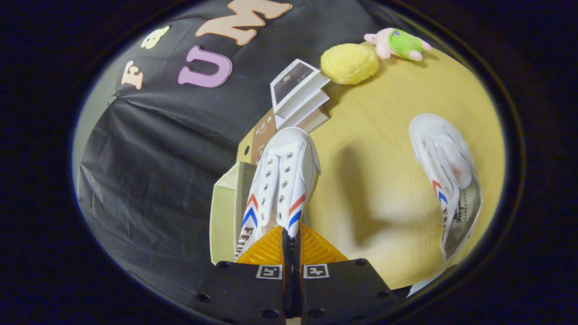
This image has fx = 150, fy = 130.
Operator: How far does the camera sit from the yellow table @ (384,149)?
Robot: 236 mm.
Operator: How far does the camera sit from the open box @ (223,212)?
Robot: 376 mm.
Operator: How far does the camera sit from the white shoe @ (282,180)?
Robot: 142 mm.
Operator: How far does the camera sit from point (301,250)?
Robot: 92 mm.
